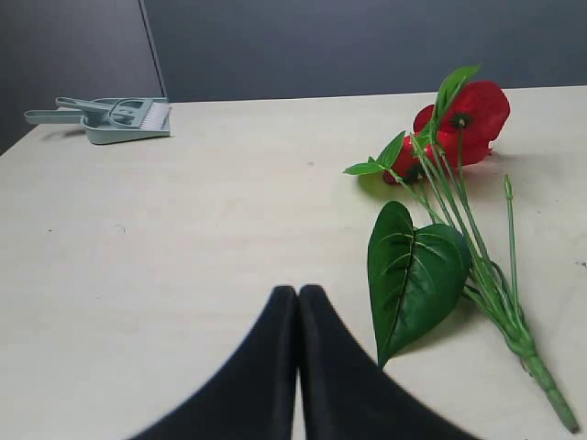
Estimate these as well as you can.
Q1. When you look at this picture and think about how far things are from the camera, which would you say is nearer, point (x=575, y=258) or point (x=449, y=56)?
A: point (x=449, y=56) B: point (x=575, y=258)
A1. B: point (x=575, y=258)

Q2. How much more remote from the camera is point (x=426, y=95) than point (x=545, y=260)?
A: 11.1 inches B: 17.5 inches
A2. A: 11.1 inches

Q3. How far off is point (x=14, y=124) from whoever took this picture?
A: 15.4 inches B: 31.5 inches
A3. B: 31.5 inches

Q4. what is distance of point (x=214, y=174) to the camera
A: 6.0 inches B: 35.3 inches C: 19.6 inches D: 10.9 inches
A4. C: 19.6 inches

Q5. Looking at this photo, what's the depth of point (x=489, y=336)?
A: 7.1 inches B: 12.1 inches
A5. B: 12.1 inches

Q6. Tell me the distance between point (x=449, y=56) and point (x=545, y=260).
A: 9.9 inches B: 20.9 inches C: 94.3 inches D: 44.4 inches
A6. B: 20.9 inches

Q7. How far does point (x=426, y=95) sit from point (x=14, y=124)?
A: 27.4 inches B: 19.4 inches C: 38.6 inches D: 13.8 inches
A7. A: 27.4 inches

